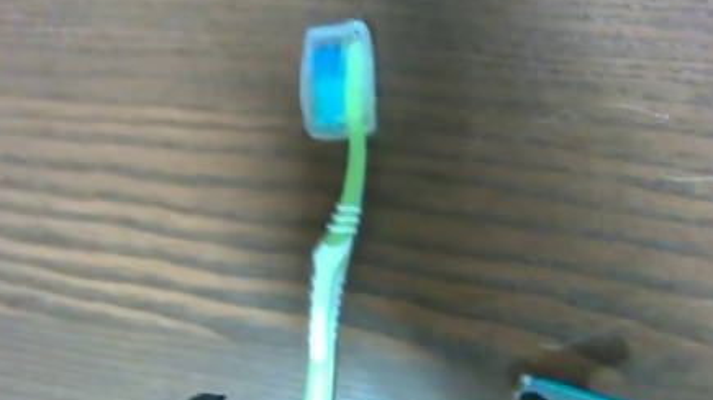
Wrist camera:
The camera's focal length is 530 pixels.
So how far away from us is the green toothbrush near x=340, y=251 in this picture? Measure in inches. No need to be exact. 7 inches
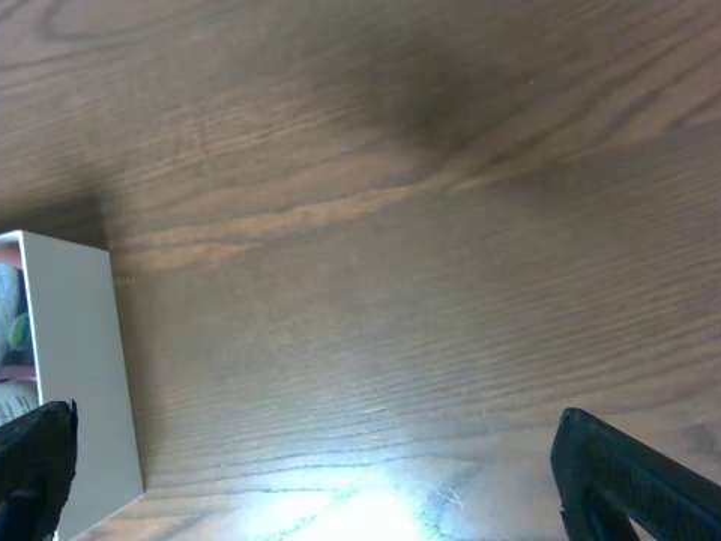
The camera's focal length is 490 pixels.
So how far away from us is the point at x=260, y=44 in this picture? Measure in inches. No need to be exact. 15 inches
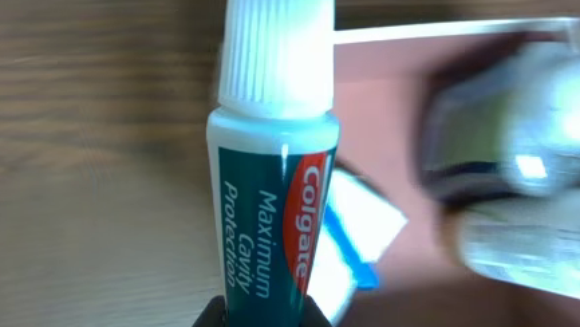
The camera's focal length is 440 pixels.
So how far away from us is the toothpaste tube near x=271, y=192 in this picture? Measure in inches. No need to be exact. 2 inches
